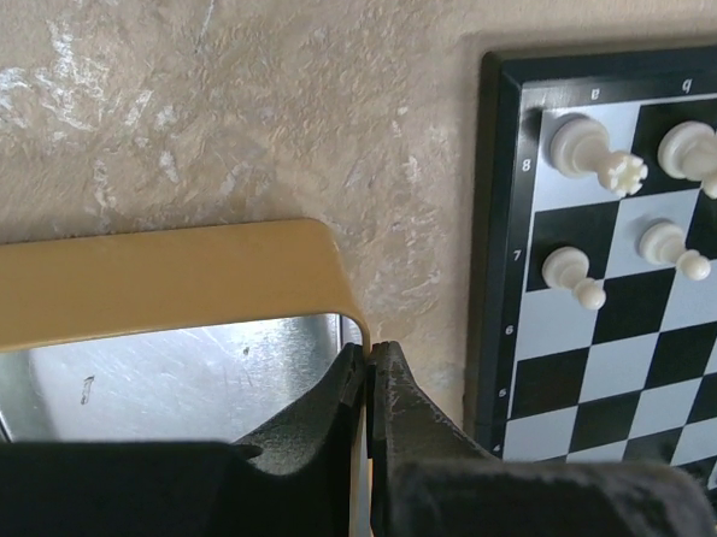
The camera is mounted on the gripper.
Query: The surface at (498,328) or the surface at (146,53): which one is farther away from the camera?
Result: the surface at (498,328)
Query: Check if the surface at (658,407) is closer to camera than the surface at (647,57). (yes/no)
Result: no
Query: I'd like to know which is nearer the camera: the surface at (58,87) or the surface at (142,389).
Result: the surface at (58,87)
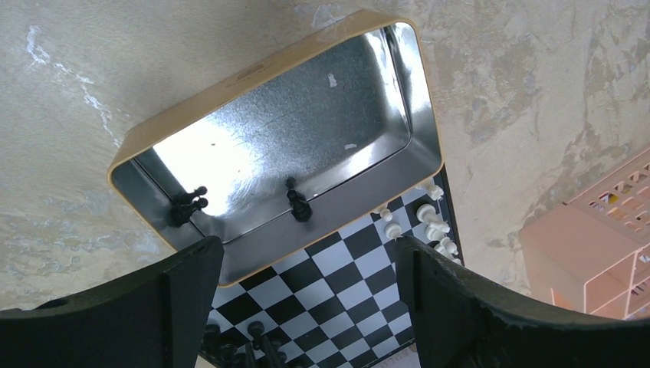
Query: The surface at (178,225) or the surface at (571,211): which one is farther away from the camera?
Result: the surface at (571,211)
Query: Check if the surface at (411,31) is closer to camera than the surface at (586,214). (yes/no)
Result: yes
Query: I'd like to know which is nearer the camera: the surface at (283,336) or the surface at (503,299).
Result: the surface at (503,299)
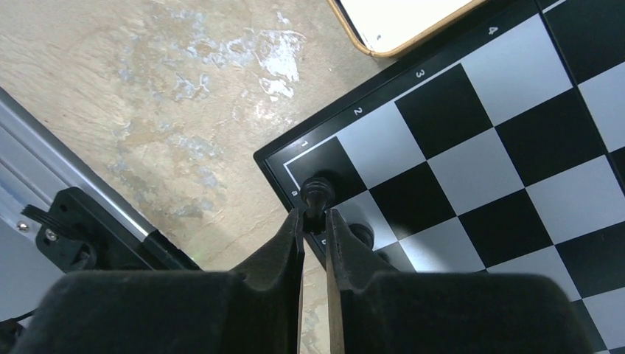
Query: The surface at (431,339) or the surface at (595,221): which one is farther away from the camera?
Result: the surface at (595,221)
Query: Check if the surface at (242,38) is closer to camera than the surface at (91,228). (yes/no)
Result: yes
Query: I'd like to know which is nearer the camera: the surface at (145,158) or the surface at (256,265).
Result: the surface at (256,265)
